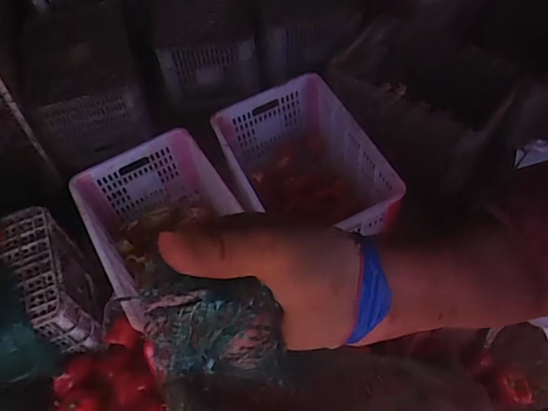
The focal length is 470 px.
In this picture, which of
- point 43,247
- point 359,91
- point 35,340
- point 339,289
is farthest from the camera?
point 359,91

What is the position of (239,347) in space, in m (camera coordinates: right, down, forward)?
(-0.020, 0.080, 0.268)

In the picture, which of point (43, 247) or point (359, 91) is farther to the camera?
point (359, 91)

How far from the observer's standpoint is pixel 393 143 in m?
1.511

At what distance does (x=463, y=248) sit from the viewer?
1.064 ft

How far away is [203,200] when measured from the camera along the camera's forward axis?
5.099ft

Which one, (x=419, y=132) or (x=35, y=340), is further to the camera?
(x=419, y=132)

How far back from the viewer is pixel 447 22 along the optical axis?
1.528 metres

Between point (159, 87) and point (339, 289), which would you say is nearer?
point (339, 289)

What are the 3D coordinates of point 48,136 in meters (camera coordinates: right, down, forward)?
(-0.769, -0.235, 1.618)

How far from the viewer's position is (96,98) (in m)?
1.488

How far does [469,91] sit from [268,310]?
5.081 feet

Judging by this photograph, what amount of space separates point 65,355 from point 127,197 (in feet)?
1.549

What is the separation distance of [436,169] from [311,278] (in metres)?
1.361

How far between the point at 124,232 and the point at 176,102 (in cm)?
52.0

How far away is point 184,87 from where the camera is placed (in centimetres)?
171.8

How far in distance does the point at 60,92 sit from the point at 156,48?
361mm

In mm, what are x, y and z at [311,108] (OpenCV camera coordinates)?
(119, -309, 1509)

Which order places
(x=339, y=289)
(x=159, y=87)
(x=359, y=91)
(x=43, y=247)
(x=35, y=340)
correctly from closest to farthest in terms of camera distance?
1. (x=339, y=289)
2. (x=35, y=340)
3. (x=43, y=247)
4. (x=359, y=91)
5. (x=159, y=87)

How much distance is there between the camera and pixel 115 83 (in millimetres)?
1540

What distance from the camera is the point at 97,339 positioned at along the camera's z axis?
126.0 centimetres

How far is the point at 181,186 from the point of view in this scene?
1501 mm

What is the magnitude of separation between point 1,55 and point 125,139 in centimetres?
47.1
